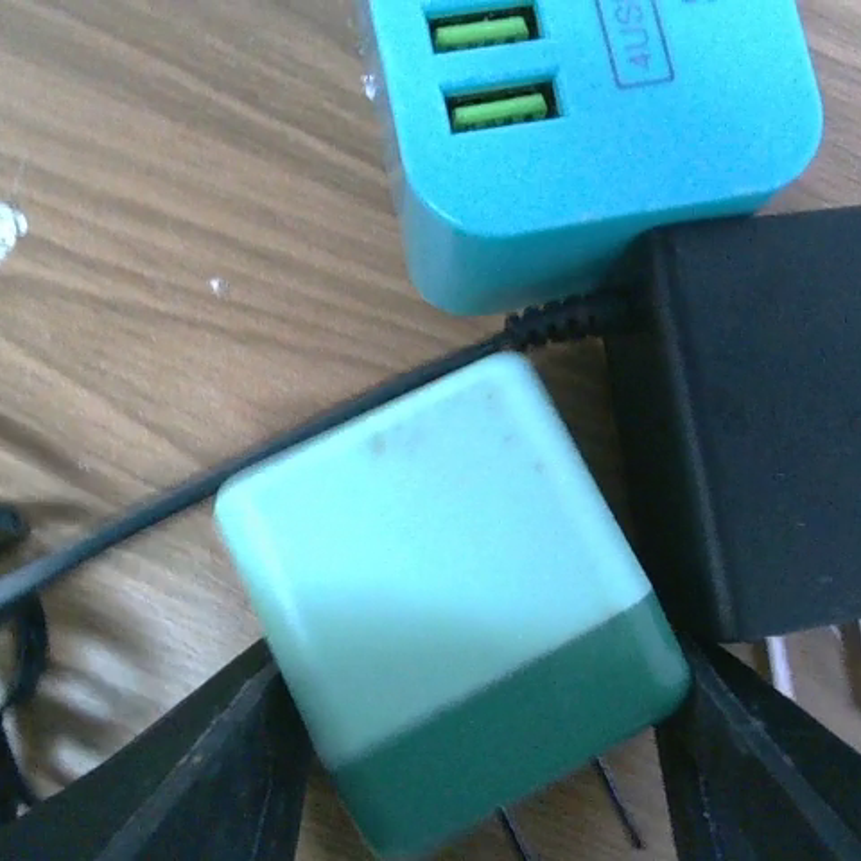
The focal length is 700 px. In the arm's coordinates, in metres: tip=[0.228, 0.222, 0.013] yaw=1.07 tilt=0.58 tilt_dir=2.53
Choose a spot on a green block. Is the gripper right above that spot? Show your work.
Green block: pixel (447, 574)
Where the gripper would land: (487, 674)
Offset right in the picture ≈ -0.006 m
Offset up in the picture ≈ 0.015 m
Picture right, in the arm's axes = (cos(yaw), sin(yaw)) = (cos(1.07), sin(1.07)) = (0.480, 0.877)
Picture up, in the arm's axes = (-sin(yaw), cos(yaw)) = (-0.877, 0.480)
Move = offset right * picture right + offset up * picture up = -0.006 * (0.480, 0.877) + 0.015 * (-0.877, 0.480) = (-0.016, 0.002) m
Goal = tip + move = (0.228, 0.222) + (-0.016, 0.002) = (0.212, 0.224) m
Length of the move = sqrt((-0.016)^2 + 0.002^2) = 0.016 m
Lined up (within 0.02 m)? 0.016 < 0.02, so yes
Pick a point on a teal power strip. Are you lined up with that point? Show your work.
Teal power strip: pixel (589, 126)
Where the gripper would land: (487, 674)
Offset right in the picture ≈ 0.010 m
Offset up in the picture ≈ 0.063 m
Picture right, in the arm's axes = (cos(yaw), sin(yaw)) = (cos(1.07), sin(1.07)) = (0.480, 0.877)
Picture up, in the arm's axes = (-sin(yaw), cos(yaw)) = (-0.877, 0.480)
Move = offset right * picture right + offset up * picture up = 0.010 * (0.480, 0.877) + 0.063 * (-0.877, 0.480) = (-0.050, 0.039) m
Goal = tip + move = (0.228, 0.222) + (-0.050, 0.039) = (0.178, 0.261) m
Length of the move = sqrt((-0.050)^2 + 0.039^2) = 0.063 m
Lined up (within 0.02 m)? 0.063 >= 0.02, so no
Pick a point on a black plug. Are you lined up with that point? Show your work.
Black plug: pixel (795, 422)
Where the gripper would land: (487, 674)
Offset right in the picture ≈ 0.032 m
Offset up in the picture ≈ 0.031 m
Picture right, in the arm's axes = (cos(yaw), sin(yaw)) = (cos(1.07), sin(1.07)) = (0.480, 0.877)
Picture up, in the arm's axes = (-sin(yaw), cos(yaw)) = (-0.877, 0.480)
Move = offset right * picture right + offset up * picture up = 0.032 * (0.480, 0.877) + 0.031 * (-0.877, 0.480) = (-0.012, 0.043) m
Goal = tip + move = (0.228, 0.222) + (-0.012, 0.043) = (0.216, 0.265) m
Length of the move = sqrt((-0.012)^2 + 0.043^2) = 0.045 m
Lined up (within 0.02 m)? 0.045 >= 0.02, so no
